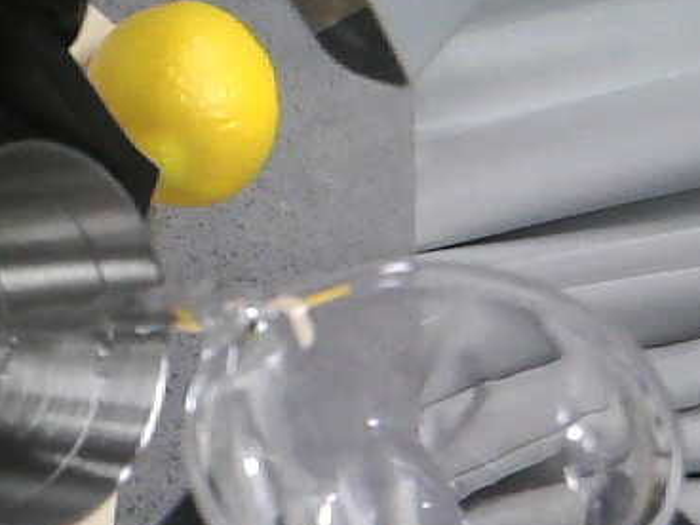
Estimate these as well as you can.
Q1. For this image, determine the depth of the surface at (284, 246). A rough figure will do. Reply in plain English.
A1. Relative to the camera, the surface at (284, 246) sits at a depth of 50 centimeters.

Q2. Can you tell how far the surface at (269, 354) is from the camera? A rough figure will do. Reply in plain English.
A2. The surface at (269, 354) sits 11 centimeters from the camera.

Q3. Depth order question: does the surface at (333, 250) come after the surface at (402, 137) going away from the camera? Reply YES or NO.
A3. NO.

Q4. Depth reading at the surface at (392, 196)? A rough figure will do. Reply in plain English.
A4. The surface at (392, 196) sits 66 centimeters from the camera.

